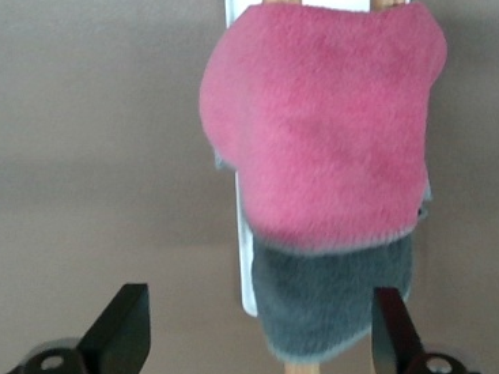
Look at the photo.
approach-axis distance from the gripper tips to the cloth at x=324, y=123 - 31 millimetres
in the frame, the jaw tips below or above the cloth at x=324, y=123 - Below
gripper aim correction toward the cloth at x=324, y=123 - Right: 21 millimetres, then up: 62 millimetres
